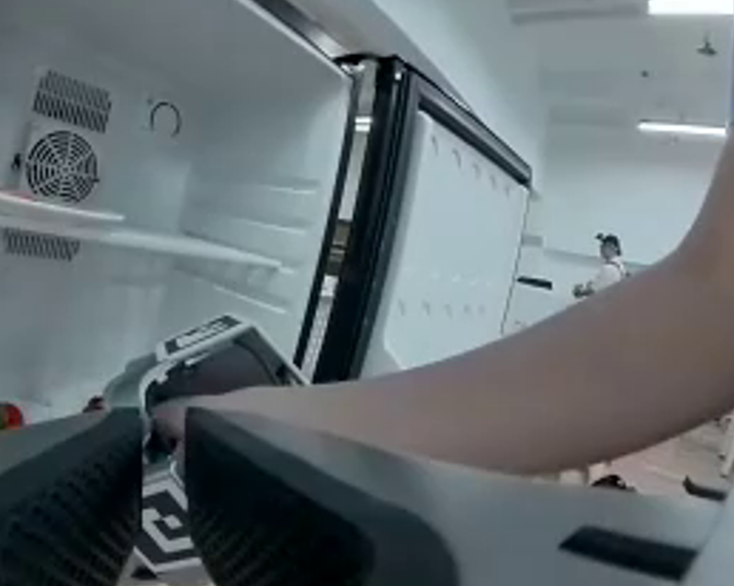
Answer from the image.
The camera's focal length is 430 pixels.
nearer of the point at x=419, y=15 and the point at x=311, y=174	point at x=311, y=174
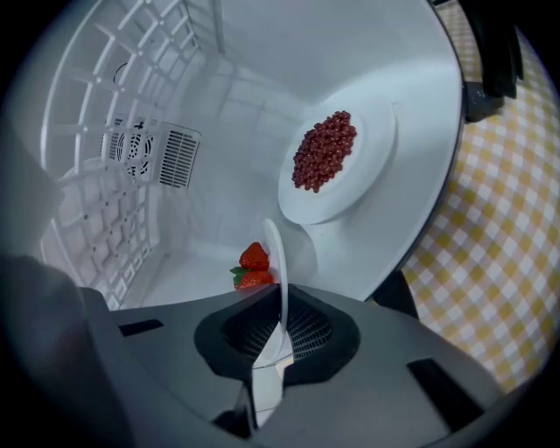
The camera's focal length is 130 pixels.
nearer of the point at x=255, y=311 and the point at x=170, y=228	point at x=255, y=311
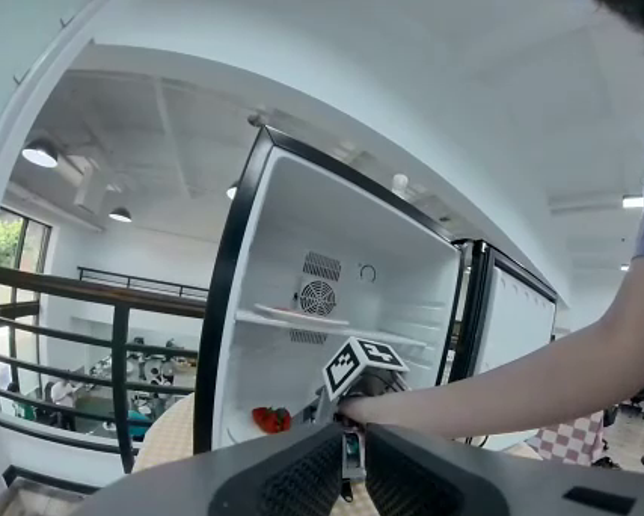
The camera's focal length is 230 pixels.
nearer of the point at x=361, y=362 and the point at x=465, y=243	point at x=361, y=362
